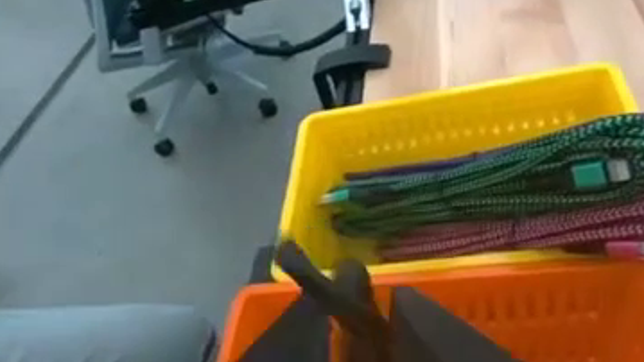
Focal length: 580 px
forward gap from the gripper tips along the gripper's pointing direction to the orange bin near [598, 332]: 0.08 m
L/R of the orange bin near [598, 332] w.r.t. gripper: right
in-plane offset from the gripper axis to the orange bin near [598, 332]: 0.09 m to the right / 0.06 m down
